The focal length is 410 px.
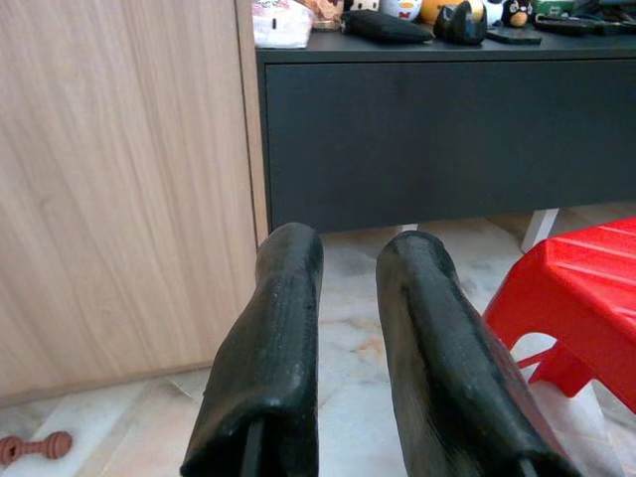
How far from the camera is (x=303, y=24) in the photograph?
1.940 feet

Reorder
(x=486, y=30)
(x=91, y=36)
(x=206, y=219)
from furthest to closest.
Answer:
(x=486, y=30), (x=206, y=219), (x=91, y=36)

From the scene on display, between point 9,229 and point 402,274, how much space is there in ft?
1.834

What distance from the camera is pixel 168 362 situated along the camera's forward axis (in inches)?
26.84

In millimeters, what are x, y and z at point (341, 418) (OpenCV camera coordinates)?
(33, 328, 726)

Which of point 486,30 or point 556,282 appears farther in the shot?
point 486,30

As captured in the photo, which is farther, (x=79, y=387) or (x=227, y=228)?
(x=79, y=387)

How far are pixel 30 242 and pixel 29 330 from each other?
16.1 centimetres

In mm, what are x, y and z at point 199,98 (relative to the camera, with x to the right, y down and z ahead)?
(-137, -153, 442)

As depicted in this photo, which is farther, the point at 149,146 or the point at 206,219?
the point at 206,219

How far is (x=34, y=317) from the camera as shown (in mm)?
562

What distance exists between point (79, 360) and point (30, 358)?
0.066 meters

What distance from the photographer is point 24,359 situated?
603mm

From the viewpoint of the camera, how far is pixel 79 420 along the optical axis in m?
0.703

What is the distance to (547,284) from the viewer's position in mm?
399

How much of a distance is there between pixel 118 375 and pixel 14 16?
537mm

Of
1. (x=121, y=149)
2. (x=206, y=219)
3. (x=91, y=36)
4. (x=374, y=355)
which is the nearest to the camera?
(x=91, y=36)

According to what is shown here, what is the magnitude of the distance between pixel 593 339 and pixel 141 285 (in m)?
0.546

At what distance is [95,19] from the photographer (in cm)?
37.9

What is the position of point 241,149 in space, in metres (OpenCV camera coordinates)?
(-0.098, -0.106, 0.488)

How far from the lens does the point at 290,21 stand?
582 mm

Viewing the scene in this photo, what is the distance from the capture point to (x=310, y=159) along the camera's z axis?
2.314 ft

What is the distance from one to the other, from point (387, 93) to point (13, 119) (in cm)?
51.3
